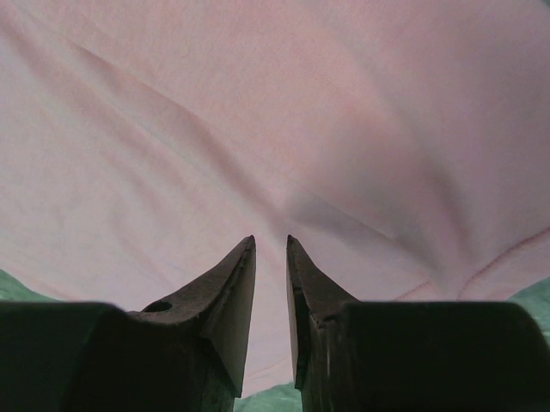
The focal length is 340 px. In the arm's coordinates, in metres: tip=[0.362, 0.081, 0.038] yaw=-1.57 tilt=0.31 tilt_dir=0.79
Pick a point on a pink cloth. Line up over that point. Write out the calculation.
Pink cloth: pixel (375, 130)
Going straight down, the gripper lands at: (282, 211)
Offset right in the image ≈ 0.037 m
Offset up in the image ≈ 0.048 m
Image right, in the arm's axes = (cos(yaw), sin(yaw)) = (cos(-1.57), sin(-1.57)) = (0.001, -1.000)
Image up, in the arm's axes = (-sin(yaw), cos(yaw)) = (1.000, 0.001)
Move = offset right * image right + offset up * image up = 0.037 * (0.001, -1.000) + 0.048 * (1.000, 0.001) = (0.048, -0.037) m
Goal = tip + move = (0.362, 0.081) + (0.048, -0.037) = (0.410, 0.044) m
Distance to move = sqrt(0.048^2 + (-0.037)^2) = 0.061 m
Lined up already (within 0.02 m)? 0.061 >= 0.02, so no
